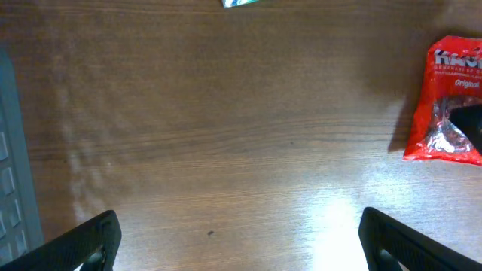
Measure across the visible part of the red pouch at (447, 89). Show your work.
Real span ≈ 15.9 cm
Edges: (442, 159), (452, 36)
Span in the image = √((452 - 442)² + (159 - 36)²) = 123 px
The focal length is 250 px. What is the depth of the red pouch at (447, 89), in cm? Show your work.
Depth = focal length × real span / span in the image = 250 × 15.9 / 123 = 32.3 cm
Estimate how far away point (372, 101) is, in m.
0.328
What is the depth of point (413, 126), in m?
0.333
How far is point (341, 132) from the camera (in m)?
0.333
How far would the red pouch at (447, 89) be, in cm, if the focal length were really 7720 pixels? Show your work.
Depth = focal length × real span / span in the image = 7720 × 15.9 / 123 = 998.0 cm
